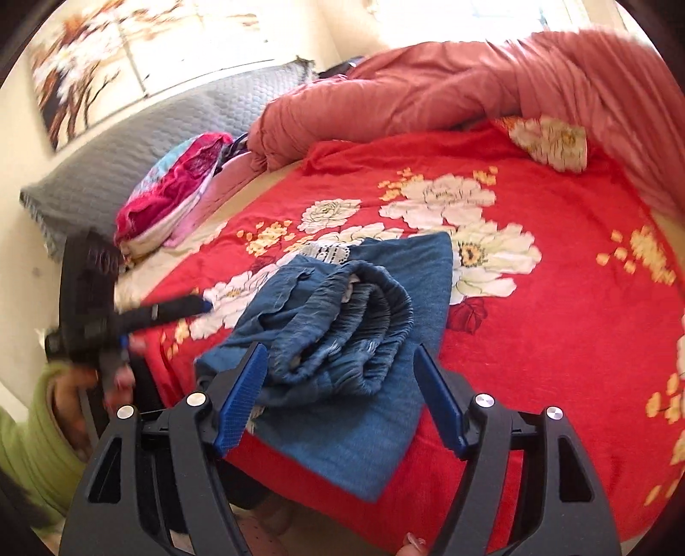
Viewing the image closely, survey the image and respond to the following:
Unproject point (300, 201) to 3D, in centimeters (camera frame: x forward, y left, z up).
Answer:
(51.4, 8.1, 16.1)

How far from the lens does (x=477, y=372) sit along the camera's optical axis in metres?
0.16

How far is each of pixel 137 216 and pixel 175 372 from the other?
58.6 centimetres

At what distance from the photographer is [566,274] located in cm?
18.3

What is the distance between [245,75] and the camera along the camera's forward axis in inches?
48.38

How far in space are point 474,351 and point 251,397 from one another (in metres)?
0.15

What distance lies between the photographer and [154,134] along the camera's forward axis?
853mm

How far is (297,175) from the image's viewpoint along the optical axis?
672 millimetres

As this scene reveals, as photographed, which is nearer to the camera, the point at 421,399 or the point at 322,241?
the point at 421,399

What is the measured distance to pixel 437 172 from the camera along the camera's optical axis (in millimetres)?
424

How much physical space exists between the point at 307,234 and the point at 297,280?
0.20m

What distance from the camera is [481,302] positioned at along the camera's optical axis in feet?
0.66

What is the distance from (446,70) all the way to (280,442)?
0.78 m

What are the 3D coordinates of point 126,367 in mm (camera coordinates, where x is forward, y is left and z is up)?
(167, 190, -78)

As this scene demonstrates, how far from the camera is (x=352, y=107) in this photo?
57.9 centimetres

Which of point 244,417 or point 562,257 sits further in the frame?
point 562,257

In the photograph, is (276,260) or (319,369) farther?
(276,260)
